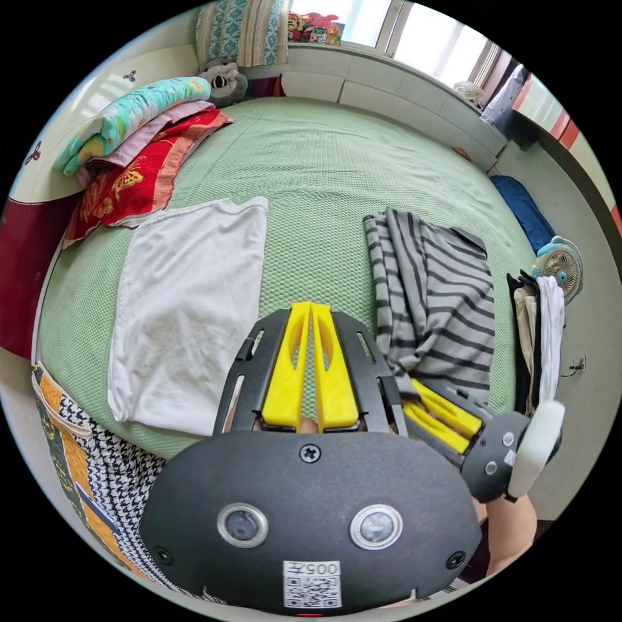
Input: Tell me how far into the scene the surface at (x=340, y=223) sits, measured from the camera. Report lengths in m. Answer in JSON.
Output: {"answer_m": 0.298}
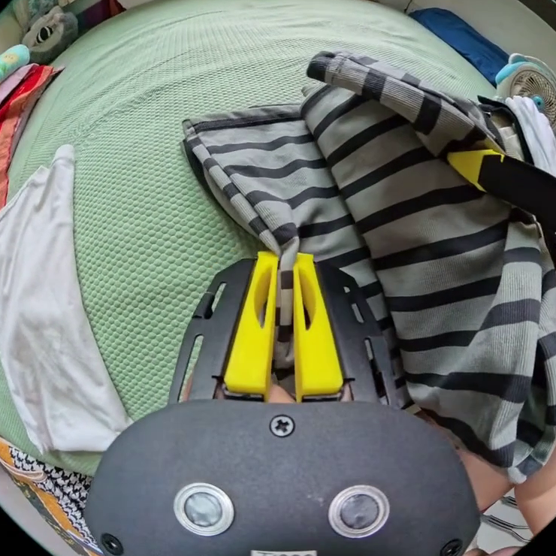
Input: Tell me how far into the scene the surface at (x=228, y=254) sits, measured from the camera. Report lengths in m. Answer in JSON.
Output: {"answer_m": 0.180}
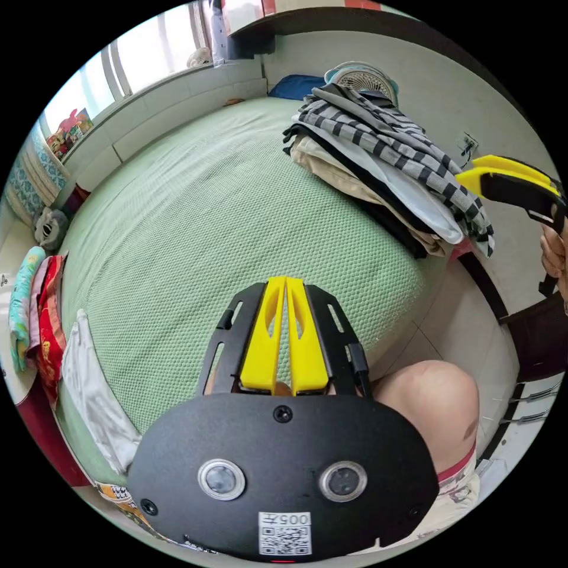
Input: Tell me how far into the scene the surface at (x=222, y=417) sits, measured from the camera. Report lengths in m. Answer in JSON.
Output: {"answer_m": 0.044}
